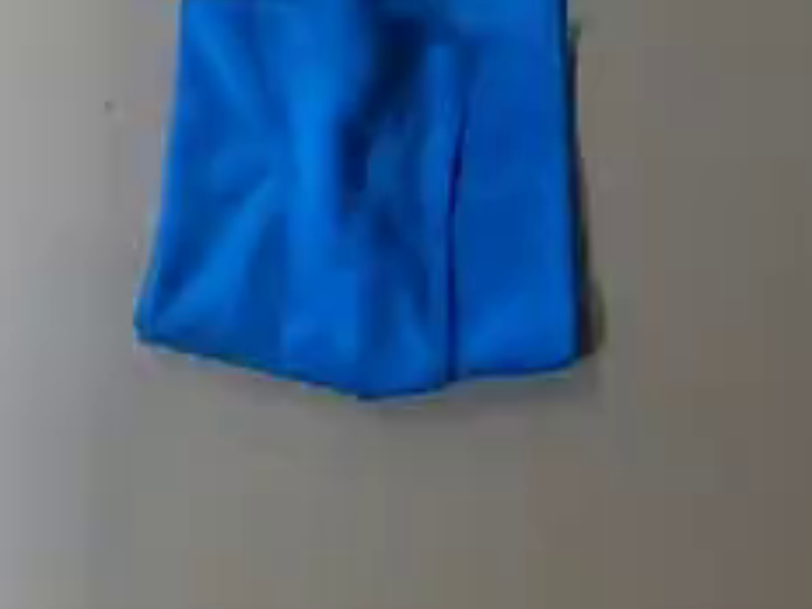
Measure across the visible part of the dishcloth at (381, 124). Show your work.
Real size ≈ 15.1 cm
Opposite edges: (164, 126), (574, 123)
Size in pixels = √((574 - 164)² + (126 - 123)²) = 410 px
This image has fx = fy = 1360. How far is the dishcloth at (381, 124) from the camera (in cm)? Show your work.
Depth = focal length × real size / size in pixels = 1360 × 15.1 / 410 = 50.1 cm
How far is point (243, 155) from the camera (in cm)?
49.9
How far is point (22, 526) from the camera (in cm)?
53.8
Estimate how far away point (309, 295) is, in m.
0.50
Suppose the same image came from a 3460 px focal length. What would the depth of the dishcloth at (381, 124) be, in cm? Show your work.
Depth = focal length × real size / size in pixels = 3460 × 15.1 / 410 = 127.4 cm
